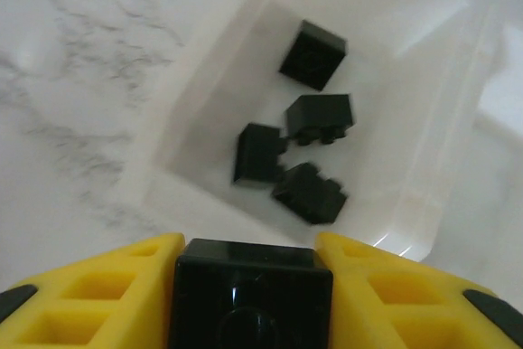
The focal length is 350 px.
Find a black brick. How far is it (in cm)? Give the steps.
Location: (251, 301)
Edge pixels: (173, 298), (330, 308)
Span in the image = √((330 − 173)² + (308 − 298)²) = 157 px
Actual span ≈ 3.1 cm
Distance from the camera = focal length × actual span ÷ span in the image = 350 × 3.1 ÷ 157 = 6.9 cm
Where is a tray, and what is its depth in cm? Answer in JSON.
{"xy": [373, 143], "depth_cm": 20.2}
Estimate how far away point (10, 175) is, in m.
0.19
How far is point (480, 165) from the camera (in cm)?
25.4
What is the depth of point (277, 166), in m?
0.19
